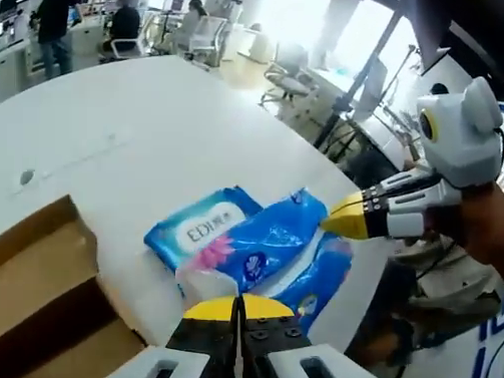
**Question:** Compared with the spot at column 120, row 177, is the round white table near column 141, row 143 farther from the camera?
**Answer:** yes

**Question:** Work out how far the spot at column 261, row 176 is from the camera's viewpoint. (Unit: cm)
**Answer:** About 44.3cm from the camera.

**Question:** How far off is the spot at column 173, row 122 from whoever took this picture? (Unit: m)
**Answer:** The depth is 0.471m.

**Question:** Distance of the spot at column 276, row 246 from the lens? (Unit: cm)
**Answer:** It's about 14.3cm away.

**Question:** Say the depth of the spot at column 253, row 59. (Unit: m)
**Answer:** It's roughly 4.038m from the lens.

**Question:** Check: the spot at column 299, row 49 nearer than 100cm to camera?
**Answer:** no

